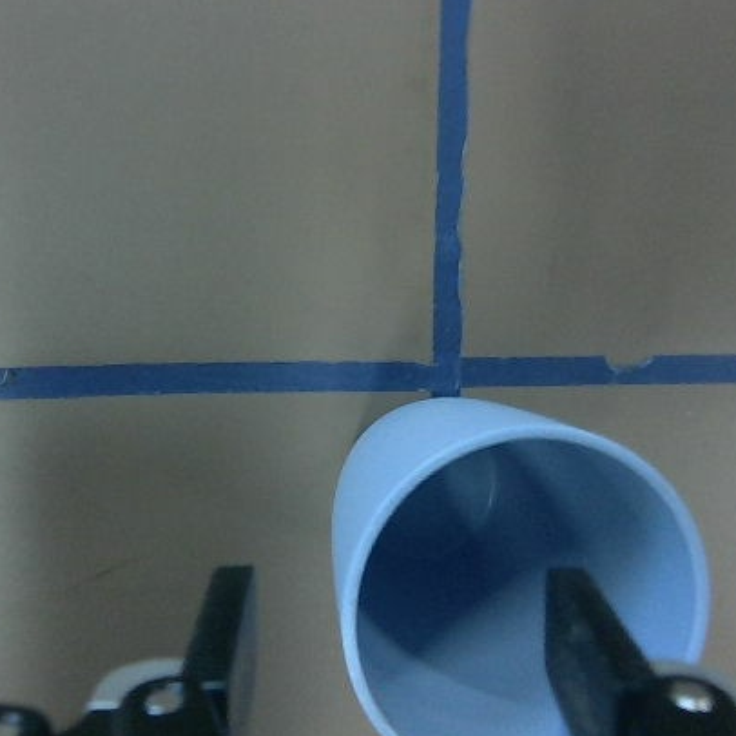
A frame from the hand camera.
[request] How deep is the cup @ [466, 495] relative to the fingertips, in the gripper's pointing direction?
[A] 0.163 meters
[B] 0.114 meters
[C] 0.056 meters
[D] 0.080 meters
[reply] [B]
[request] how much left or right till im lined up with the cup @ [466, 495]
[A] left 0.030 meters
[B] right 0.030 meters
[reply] [B]
